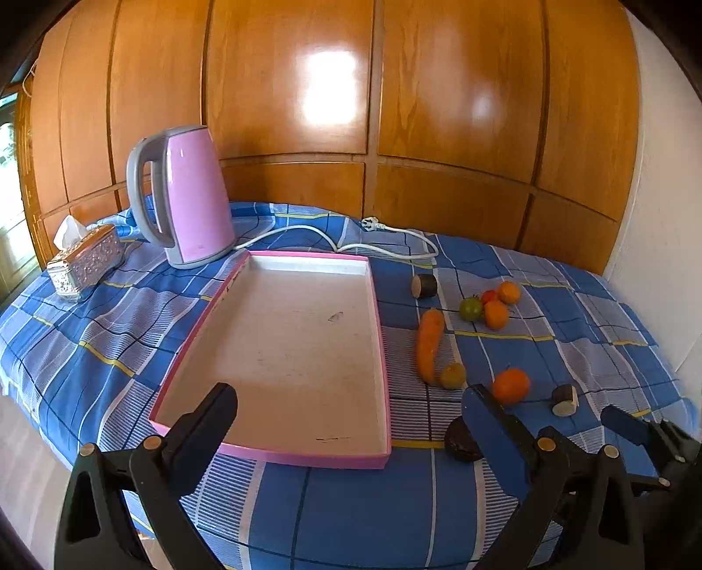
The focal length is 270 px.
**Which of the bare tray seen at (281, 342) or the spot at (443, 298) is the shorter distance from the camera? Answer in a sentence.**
Looking at the bare tray seen at (281, 342) and the spot at (443, 298), the camera sits closer to the bare tray seen at (281, 342).

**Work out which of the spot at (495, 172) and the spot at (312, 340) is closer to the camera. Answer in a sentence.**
For the spot at (495, 172) versus the spot at (312, 340), closer to the camera is the spot at (312, 340).

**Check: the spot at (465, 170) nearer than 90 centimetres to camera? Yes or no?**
Yes

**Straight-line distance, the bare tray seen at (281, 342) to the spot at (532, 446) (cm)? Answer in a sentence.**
The distance from the bare tray seen at (281, 342) to the spot at (532, 446) is 25.5 centimetres.

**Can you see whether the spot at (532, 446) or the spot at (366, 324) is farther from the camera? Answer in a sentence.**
In terms of distance to the camera, between the spot at (532, 446) and the spot at (366, 324) the larger belongs to the spot at (366, 324).

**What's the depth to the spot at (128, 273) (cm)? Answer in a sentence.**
From the lens, the spot at (128, 273) is about 40.2 centimetres away.

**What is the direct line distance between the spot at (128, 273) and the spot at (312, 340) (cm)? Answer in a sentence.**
The direct distance between the spot at (128, 273) and the spot at (312, 340) works out to 42.6 centimetres.

